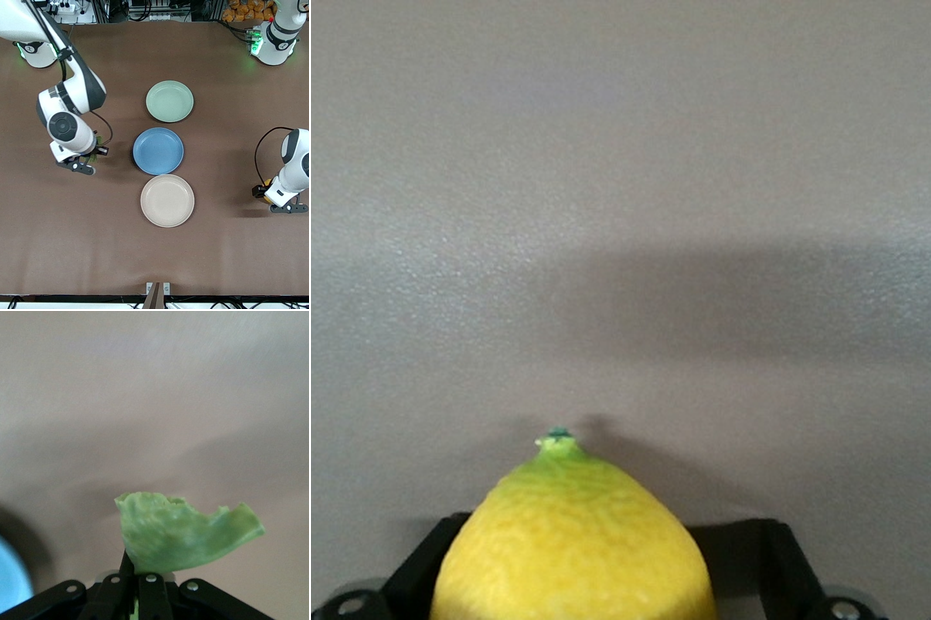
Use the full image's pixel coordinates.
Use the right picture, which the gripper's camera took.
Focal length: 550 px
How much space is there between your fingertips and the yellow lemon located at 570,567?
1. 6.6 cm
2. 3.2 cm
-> 1
